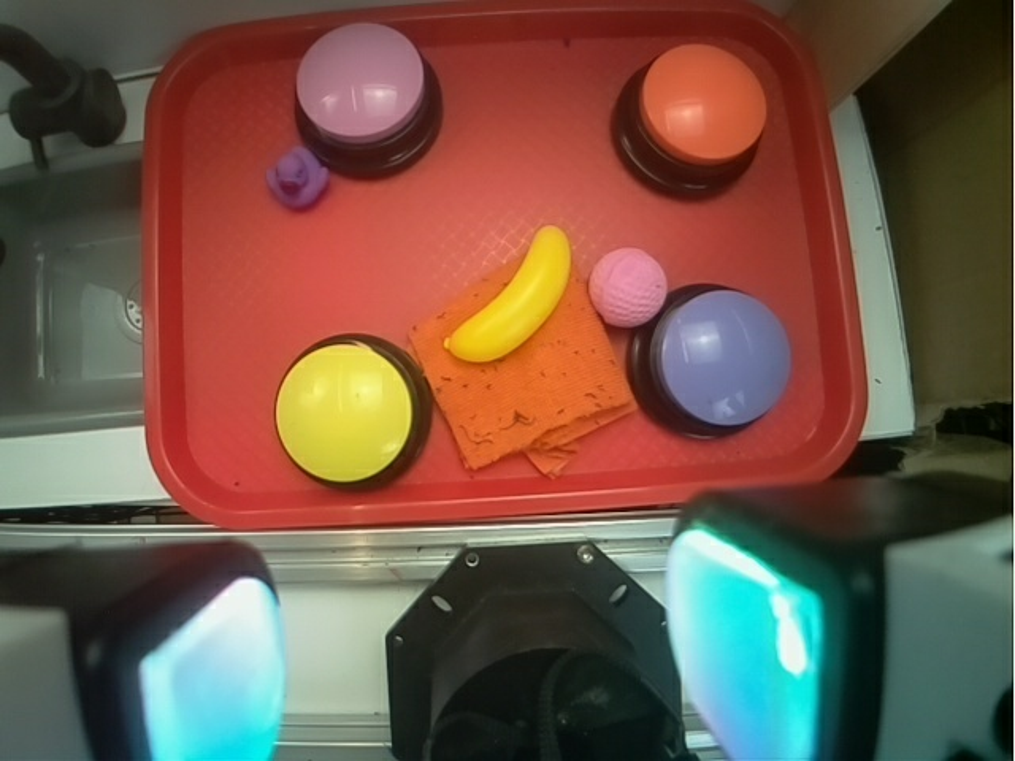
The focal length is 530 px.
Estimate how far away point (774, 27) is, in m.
0.30
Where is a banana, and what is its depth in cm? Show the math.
Pixel: (514, 297)
Edges: (469, 360), (569, 244)
Apparent size = √((569 − 469)² + (360 − 244)²) = 153 px
Physical size ≈ 8.3 cm
Depth = focal length × physical size / apparent size = 530 × 8.3 / 153 = 28.8 cm
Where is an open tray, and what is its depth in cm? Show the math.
Pixel: (208, 317)
Edges: (145, 285), (847, 233)
Apparent size = √((847 − 145)² + (285 − 233)²) = 704 px
Physical size ≈ 40.8 cm
Depth = focal length × physical size / apparent size = 530 × 40.8 / 704 = 30.7 cm
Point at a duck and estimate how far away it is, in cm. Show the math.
Pixel: (294, 178)
Edges: (278, 200), (318, 160)
Apparent size = √((318 − 278)² + (200 − 160)²) = 57 px
Physical size ≈ 3.3 cm
Depth = focal length × physical size / apparent size = 530 × 3.3 / 57 = 30.7 cm
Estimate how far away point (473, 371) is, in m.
0.29
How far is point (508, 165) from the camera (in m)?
0.31
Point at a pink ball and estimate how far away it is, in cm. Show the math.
Pixel: (627, 287)
Edges: (599, 260), (654, 314)
Apparent size = √((654 − 599)² + (314 − 260)²) = 77 px
Physical size ≈ 4.1 cm
Depth = focal length × physical size / apparent size = 530 × 4.1 / 77 = 28.2 cm
